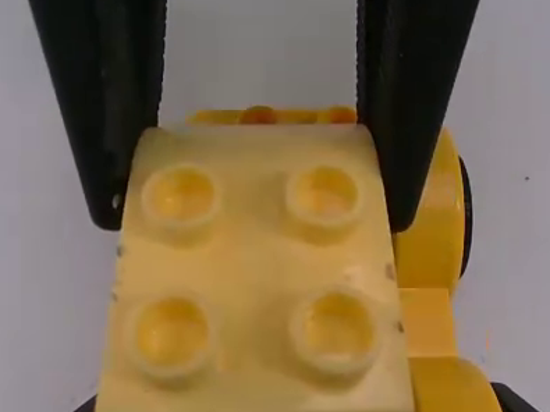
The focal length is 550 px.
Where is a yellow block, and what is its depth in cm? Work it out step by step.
Pixel: (255, 334)
Endpoints: (114, 289), (394, 282)
Size in pixels = √((394 − 114)² + (289 − 282)²) = 280 px
Real size ≈ 3.3 cm
Depth = focal length × real size ÷ size in pixels = 550 × 3.3 ÷ 280 = 6.5 cm
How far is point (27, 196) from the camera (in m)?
0.125
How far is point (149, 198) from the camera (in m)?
0.067
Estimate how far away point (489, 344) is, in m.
0.111
